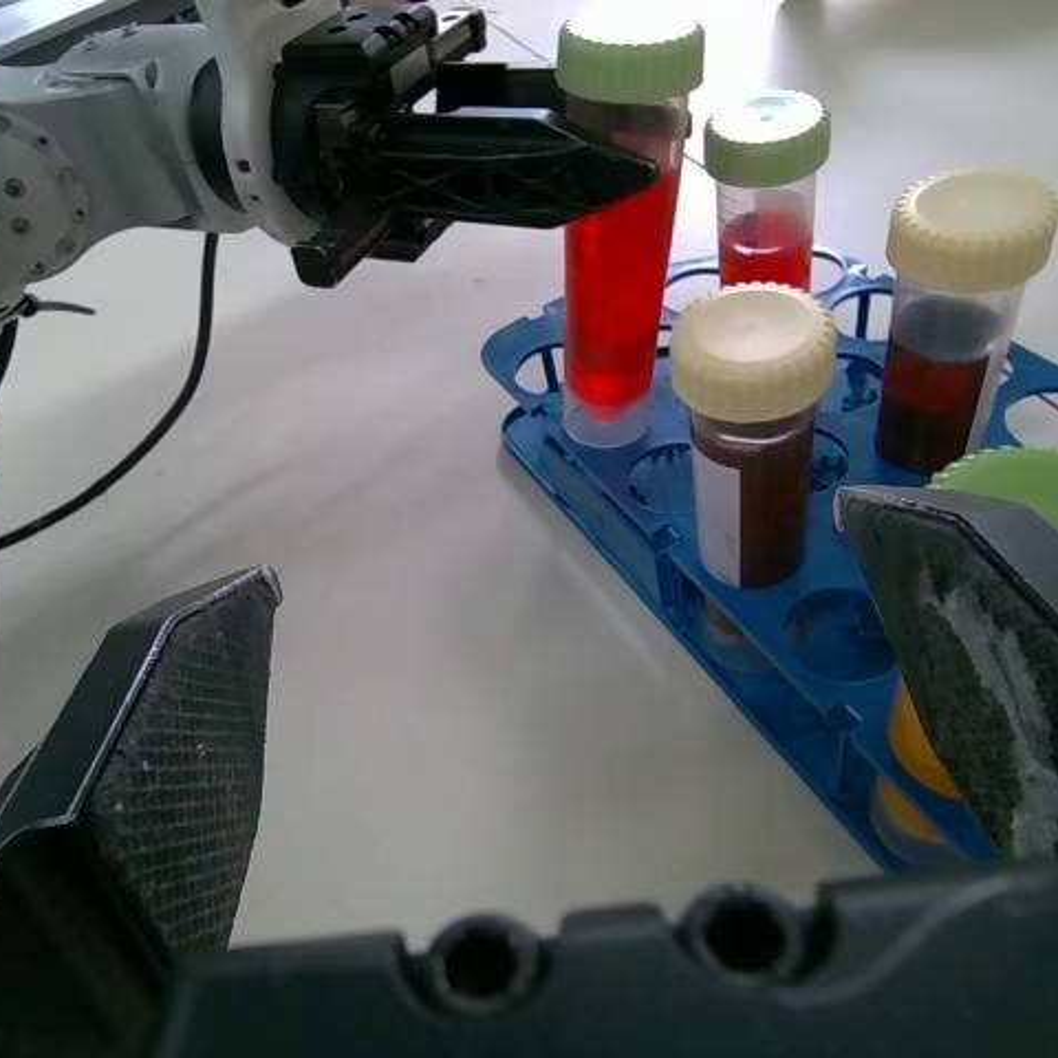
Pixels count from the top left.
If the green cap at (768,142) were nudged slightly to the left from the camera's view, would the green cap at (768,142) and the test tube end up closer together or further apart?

further apart

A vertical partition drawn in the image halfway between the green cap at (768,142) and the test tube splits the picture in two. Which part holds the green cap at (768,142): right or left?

left

